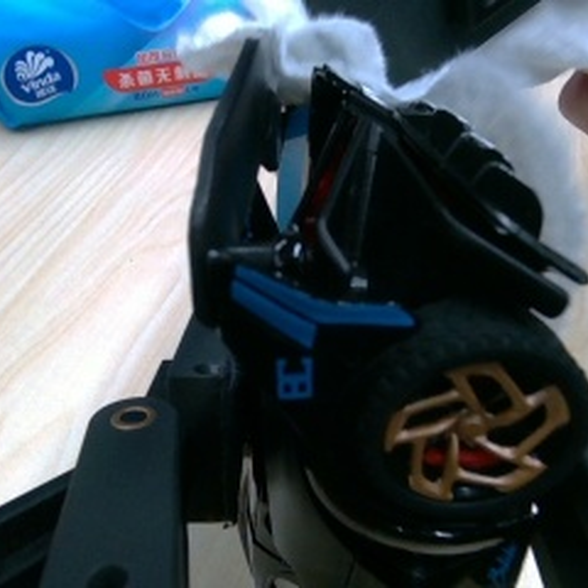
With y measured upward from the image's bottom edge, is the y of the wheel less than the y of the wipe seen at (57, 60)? Yes
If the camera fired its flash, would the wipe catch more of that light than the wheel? No
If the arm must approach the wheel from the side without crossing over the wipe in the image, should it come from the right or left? Right
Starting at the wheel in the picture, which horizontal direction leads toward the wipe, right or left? Left
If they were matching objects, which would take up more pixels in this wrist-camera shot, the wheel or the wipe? The wheel
